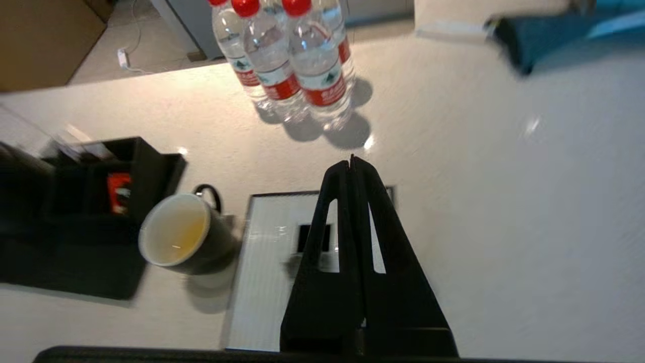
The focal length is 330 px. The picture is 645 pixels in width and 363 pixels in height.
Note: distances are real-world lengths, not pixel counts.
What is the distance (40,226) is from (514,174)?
71.3 centimetres

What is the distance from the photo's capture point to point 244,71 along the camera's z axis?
1.586 ft

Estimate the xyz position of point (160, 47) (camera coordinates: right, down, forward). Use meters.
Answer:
(-1.146, -0.953, 2.262)

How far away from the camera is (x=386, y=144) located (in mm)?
466

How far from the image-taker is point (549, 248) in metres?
0.35

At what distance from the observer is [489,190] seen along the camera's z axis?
0.40 metres

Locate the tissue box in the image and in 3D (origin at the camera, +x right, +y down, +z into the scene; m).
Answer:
(274,273), at (-0.039, 0.073, 0.260)

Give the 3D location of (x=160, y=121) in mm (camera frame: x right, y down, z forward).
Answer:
(-316, -118, 627)

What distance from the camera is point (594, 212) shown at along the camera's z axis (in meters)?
0.35

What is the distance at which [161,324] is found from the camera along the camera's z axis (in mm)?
432

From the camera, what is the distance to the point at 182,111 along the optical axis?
2.043 ft

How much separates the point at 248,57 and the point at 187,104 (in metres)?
0.26

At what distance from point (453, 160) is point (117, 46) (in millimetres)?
2857

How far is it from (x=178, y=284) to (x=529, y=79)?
569mm

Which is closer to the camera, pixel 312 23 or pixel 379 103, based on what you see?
pixel 312 23

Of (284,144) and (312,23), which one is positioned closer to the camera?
(312,23)

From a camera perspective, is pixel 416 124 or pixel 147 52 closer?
pixel 416 124

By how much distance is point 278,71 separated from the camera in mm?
438
